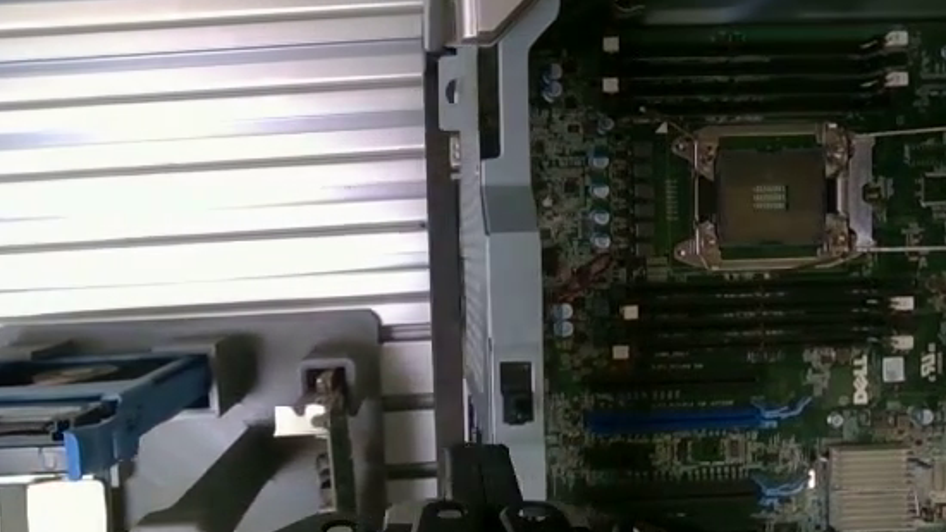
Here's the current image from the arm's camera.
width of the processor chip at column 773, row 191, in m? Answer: It's about 0.058 metres across.
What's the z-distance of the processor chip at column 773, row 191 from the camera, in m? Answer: The camera is 0.356 metres from the processor chip at column 773, row 191.
